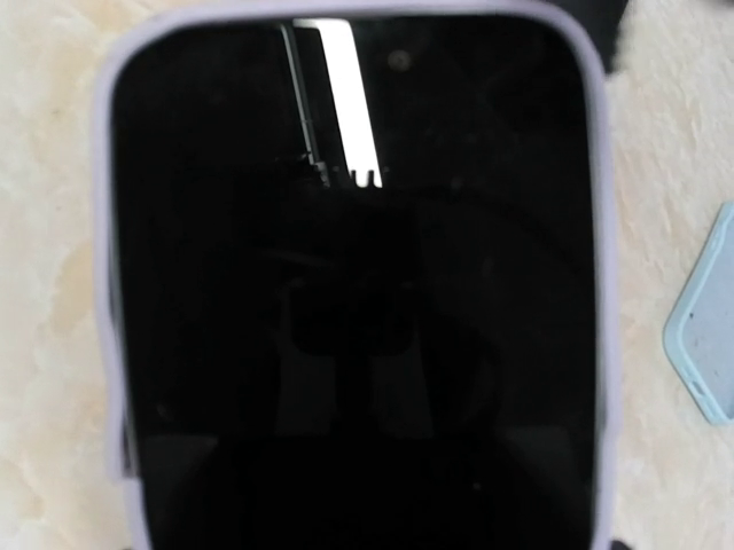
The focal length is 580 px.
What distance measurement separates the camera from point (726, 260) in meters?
0.342

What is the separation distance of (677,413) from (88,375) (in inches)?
11.29

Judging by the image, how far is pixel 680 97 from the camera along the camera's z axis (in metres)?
0.365

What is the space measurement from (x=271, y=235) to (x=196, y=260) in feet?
0.037

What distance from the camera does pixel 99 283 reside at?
0.170 meters

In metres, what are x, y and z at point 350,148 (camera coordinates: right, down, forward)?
(-0.002, -0.017, 0.079)

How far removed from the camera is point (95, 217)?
6.82 inches

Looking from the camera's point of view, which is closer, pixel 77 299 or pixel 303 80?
pixel 303 80

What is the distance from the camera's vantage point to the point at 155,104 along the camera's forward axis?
0.251 feet

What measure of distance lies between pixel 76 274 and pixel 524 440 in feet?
0.460

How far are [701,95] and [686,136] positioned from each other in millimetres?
57

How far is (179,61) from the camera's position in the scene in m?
0.076

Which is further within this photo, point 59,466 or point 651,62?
point 651,62

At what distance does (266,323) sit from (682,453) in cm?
29.3

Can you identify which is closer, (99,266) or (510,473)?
(510,473)

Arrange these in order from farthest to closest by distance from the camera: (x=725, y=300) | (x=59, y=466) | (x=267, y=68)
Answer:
(x=725, y=300)
(x=59, y=466)
(x=267, y=68)

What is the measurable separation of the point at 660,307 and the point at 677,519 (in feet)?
0.378

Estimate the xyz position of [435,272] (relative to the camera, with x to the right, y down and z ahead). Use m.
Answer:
(0.010, 0.000, 0.083)

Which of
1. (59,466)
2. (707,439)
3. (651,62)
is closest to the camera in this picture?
(59,466)

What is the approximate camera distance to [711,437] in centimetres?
30.4

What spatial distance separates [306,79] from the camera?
0.076 metres

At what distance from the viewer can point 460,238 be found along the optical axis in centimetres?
8.2

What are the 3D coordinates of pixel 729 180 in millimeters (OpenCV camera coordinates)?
(264, -68, 376)
